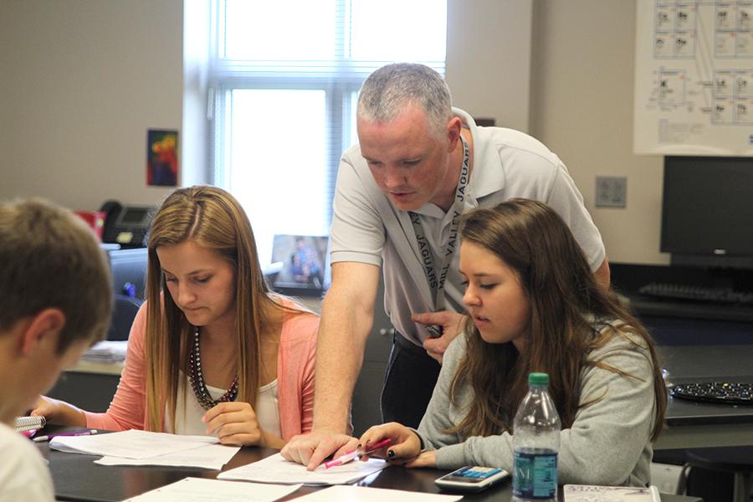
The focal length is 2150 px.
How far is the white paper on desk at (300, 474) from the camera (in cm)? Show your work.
Endpoints: (218, 478), (386, 464)
Real size ≈ 26.0 cm
Size in pixels = sqrt((386 - 218)^2 + (478 - 464)^2) = 169 px
Distance from the camera = focal length * real size / size in pixels = 2150 * 26.0 / 169 = 330.8 cm
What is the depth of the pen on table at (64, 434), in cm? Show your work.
Endpoints: (31, 440), (96, 430)
Real size ≈ 10.8 cm
Size in pixels = sqrt((96 - 31)^2 + (440 - 430)^2) = 66 px
Distance from the camera = focal length * real size / size in pixels = 2150 * 10.8 / 66 = 351.8 cm
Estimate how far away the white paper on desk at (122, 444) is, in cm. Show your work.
Endpoints: (49, 444), (213, 444)
Real size ≈ 26.6 cm
Size in pixels = 213 - 49 = 164 px
Distance from the camera = focal length * real size / size in pixels = 2150 * 26.6 / 164 = 348.7 cm
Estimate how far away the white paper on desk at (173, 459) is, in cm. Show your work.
Endpoints: (99, 458), (233, 457)
Real size ≈ 21.1 cm
Size in pixels = sqrt((233 - 99)^2 + (458 - 457)^2) = 134 px
Distance from the camera = focal length * real size / size in pixels = 2150 * 21.1 / 134 = 338.5 cm
